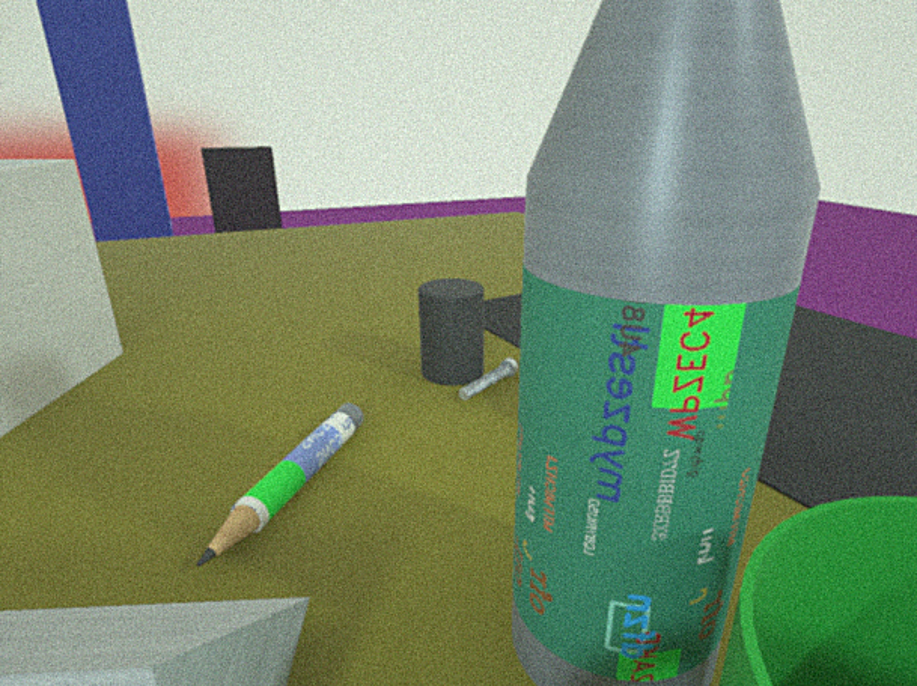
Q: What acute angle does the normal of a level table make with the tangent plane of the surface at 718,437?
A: 0 deg.
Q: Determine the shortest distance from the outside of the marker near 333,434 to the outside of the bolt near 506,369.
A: 0.05 m.
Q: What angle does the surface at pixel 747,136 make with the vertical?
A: 22 deg.
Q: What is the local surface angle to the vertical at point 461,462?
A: 90 deg.
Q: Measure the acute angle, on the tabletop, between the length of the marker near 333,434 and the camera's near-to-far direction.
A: 18 deg.
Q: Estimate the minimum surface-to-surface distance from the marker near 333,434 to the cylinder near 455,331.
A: 0.05 m.
